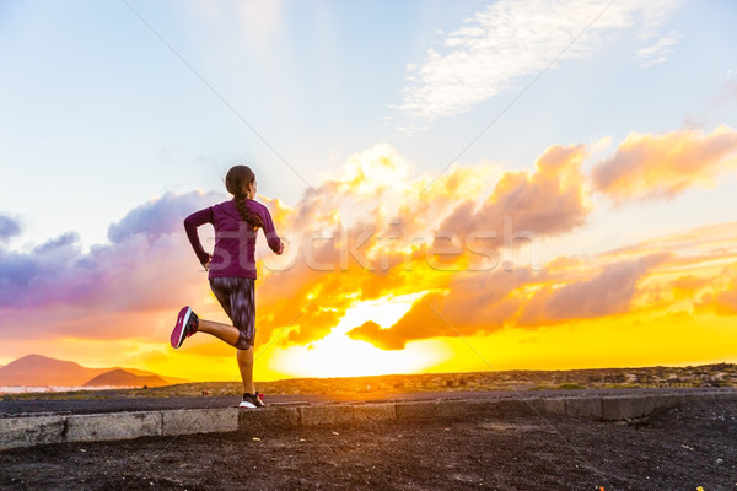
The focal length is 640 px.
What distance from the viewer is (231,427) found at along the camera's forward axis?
6703mm

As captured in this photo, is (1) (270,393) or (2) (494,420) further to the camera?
(1) (270,393)

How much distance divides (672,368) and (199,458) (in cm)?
2541

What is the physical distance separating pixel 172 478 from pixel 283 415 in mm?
2536

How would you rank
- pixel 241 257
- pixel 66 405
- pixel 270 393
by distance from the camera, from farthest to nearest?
1. pixel 270 393
2. pixel 66 405
3. pixel 241 257

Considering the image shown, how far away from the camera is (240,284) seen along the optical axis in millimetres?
6973

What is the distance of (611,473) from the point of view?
6.46 m

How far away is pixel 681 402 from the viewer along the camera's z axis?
11.8m

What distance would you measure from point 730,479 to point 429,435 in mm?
3443

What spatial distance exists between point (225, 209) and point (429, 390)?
12.7m

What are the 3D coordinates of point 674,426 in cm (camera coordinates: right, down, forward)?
(483, 286, 1013)

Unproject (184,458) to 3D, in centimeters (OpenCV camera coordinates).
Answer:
(-151, 175, 528)

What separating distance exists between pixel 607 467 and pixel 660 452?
165 cm

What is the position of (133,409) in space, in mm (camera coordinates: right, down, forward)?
(-3686, 2570, 10070)

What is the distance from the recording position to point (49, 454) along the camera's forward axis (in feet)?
17.6

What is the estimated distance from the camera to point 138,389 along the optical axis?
23266mm

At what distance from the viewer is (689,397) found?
471 inches

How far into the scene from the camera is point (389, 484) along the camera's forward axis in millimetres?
5004

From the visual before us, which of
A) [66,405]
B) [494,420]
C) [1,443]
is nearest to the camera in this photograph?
[1,443]

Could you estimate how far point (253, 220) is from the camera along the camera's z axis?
6973 mm

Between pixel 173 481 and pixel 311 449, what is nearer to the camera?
pixel 173 481

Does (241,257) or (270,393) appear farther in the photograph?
(270,393)

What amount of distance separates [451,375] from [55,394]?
1537 cm
